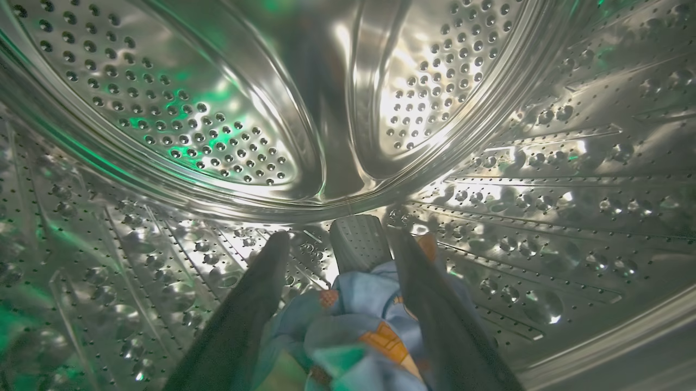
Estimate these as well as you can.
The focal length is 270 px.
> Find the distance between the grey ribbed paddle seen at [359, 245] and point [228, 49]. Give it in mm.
Best guess: 217 mm.
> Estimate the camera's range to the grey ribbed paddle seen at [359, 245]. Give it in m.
About 0.270 m from the camera.
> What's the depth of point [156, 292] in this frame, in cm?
About 21.8 cm.
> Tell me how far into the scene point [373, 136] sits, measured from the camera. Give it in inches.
That's 12.1 in.
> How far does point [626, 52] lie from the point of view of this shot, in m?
The camera is 0.193 m from point [626, 52].
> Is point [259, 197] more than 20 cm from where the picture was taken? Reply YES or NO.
YES.
